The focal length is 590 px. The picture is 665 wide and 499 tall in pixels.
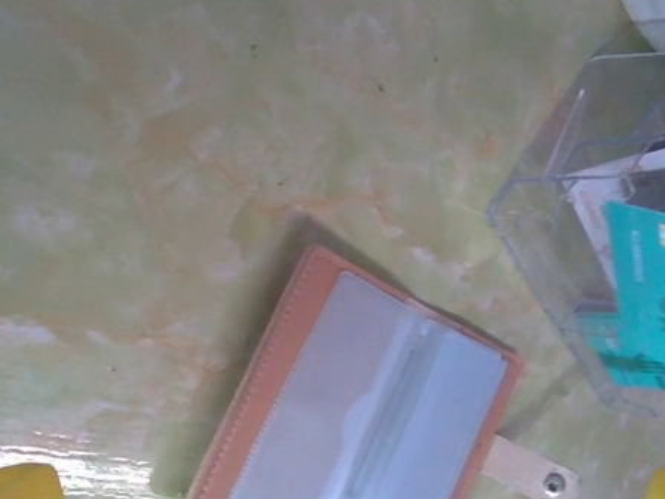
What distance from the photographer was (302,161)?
8.02 inches

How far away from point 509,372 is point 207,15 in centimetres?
21.4

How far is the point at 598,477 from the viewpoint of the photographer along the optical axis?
391 millimetres

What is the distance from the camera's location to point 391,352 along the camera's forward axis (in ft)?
0.76

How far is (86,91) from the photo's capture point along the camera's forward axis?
0.16 meters

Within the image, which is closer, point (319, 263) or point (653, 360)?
point (319, 263)

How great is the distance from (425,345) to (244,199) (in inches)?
4.00

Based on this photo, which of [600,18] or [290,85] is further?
[600,18]

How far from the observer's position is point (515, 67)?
0.851 feet

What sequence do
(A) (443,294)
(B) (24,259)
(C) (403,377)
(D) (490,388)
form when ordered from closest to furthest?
1. (B) (24,259)
2. (C) (403,377)
3. (A) (443,294)
4. (D) (490,388)

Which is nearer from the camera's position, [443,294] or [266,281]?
[266,281]

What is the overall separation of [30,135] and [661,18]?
291 millimetres

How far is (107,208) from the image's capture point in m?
0.17

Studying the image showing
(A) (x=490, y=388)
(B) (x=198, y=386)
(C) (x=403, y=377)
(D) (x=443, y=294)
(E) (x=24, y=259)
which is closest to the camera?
(E) (x=24, y=259)

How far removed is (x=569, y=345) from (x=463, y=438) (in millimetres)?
100

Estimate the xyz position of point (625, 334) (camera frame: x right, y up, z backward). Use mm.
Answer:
(152, -44, -297)

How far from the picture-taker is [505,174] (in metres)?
0.27

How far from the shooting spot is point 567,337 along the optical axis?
0.33 meters

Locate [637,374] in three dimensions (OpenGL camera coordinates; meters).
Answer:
(0.169, -0.069, -0.314)

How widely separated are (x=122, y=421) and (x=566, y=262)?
0.778 feet

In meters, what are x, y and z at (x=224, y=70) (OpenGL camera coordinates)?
(-0.033, 0.055, -0.181)

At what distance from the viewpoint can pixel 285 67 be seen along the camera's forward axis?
0.19 meters

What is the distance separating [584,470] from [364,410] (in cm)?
22.7
